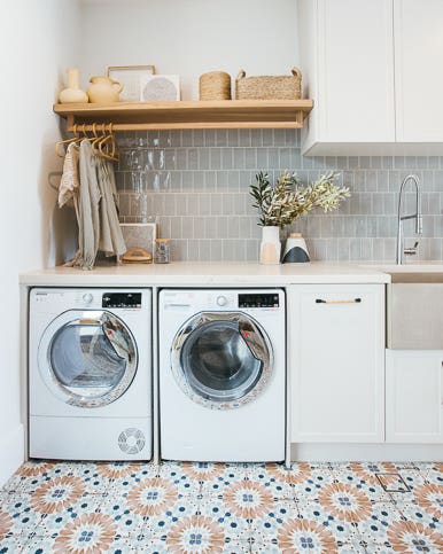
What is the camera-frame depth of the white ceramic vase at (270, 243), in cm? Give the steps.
Edges: (270, 225), (269, 264)
True span across the view ~ 24.4 cm
Span in the image = sqrt((270 - 269)**2 + (264 - 225)**2) = 39 px
Focal length ~ 420 px
Distance from the camera = focal length * true span / span in the image = 420 * 24.4 / 39 = 262.8 cm
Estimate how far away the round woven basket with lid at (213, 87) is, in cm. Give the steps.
Edges: (198, 86), (231, 86)
True span across the view ~ 19.2 cm
Span in the image = 231 - 198 = 33 px
Distance from the camera = focal length * true span / span in the image = 420 * 19.2 / 33 = 244.4 cm
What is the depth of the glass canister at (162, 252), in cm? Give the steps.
Edges: (162, 238), (162, 263)
True span across the view ~ 16.0 cm
Span in the image = 263 - 238 = 25 px
Distance from the camera = focal length * true span / span in the image = 420 * 16.0 / 25 = 268.8 cm
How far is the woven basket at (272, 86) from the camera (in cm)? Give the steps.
Edges: (235, 83), (301, 83)
True span across the view ~ 39.0 cm
Span in the image = 301 - 235 = 66 px
Distance from the camera = focal length * true span / span in the image = 420 * 39.0 / 66 = 248.2 cm
